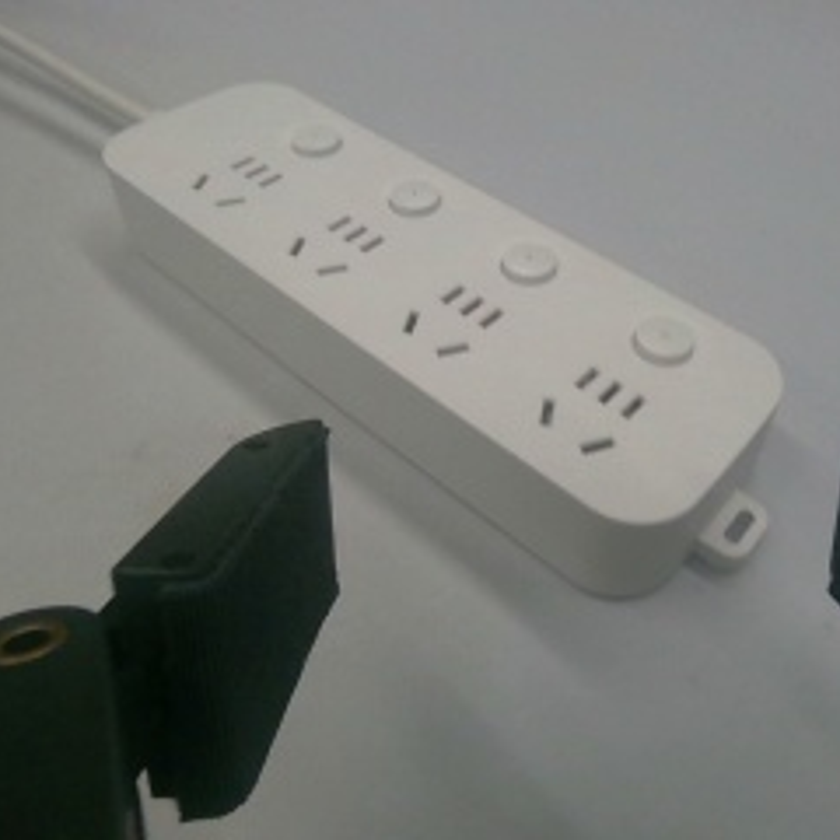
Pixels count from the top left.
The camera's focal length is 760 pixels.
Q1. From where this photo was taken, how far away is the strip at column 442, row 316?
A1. Depth: 18.4 centimeters.

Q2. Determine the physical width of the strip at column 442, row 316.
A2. 7.3 centimeters

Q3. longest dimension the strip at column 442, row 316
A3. 20.8 centimeters end to end.

